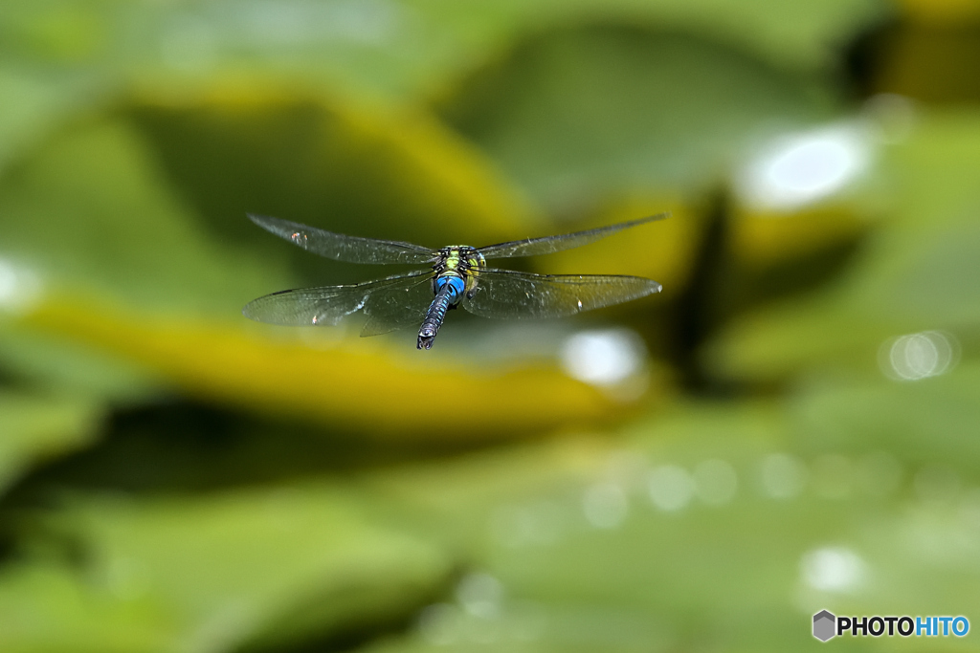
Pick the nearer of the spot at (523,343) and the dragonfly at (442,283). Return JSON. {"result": "dragonfly at (442,283)"}
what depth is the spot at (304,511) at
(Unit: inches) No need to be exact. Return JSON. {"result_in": 17}
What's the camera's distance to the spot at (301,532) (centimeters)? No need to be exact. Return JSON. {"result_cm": 43}
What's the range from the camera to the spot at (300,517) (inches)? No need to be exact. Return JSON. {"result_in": 17}
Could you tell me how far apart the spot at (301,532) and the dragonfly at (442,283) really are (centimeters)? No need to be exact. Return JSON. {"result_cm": 11}
